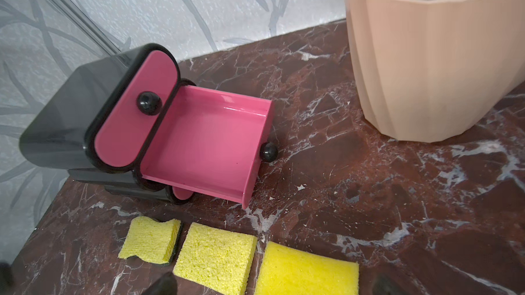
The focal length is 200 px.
Scanning the gripper left-to-right across the camera view, does it line up with the black knob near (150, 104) before or after crossing where it is now? Before.
To shove the black knob toward the middle of the image, which side of it do you press on, right or left? Left.
If this picture were rotated 90 degrees clockwise, which of the black knob or the yellow sponge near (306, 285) would be further left? The yellow sponge.
